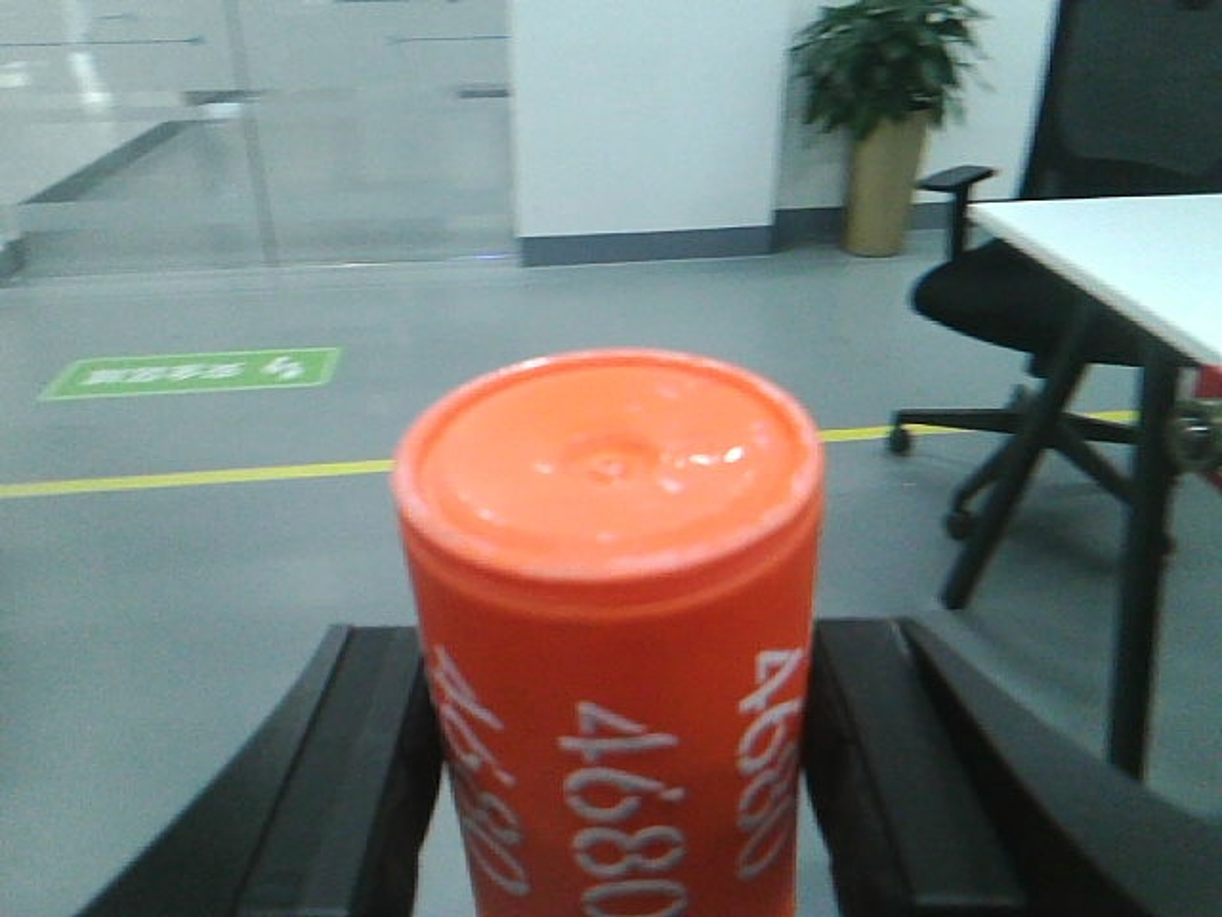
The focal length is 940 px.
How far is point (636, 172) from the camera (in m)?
3.351
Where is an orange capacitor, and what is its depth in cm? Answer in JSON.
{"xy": [606, 554], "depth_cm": 7.9}
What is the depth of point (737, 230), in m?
3.495
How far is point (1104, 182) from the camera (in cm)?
202.1
